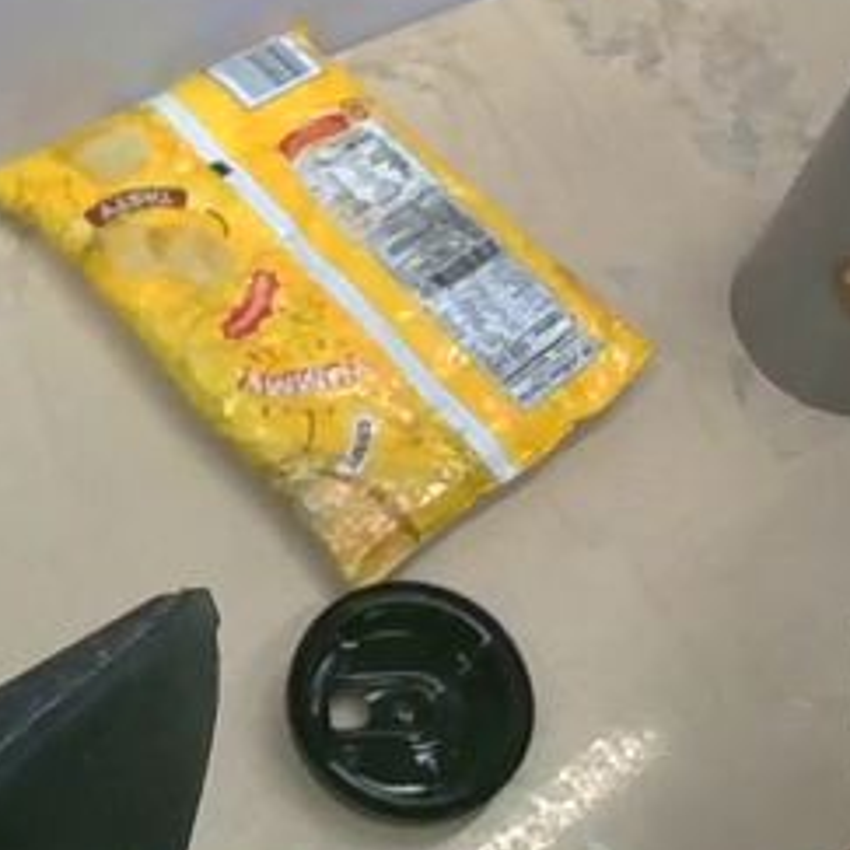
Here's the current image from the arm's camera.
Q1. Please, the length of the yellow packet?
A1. About 8.7 inches

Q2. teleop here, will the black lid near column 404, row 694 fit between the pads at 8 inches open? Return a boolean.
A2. True

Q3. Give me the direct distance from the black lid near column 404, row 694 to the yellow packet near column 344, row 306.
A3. About 6.4 inches

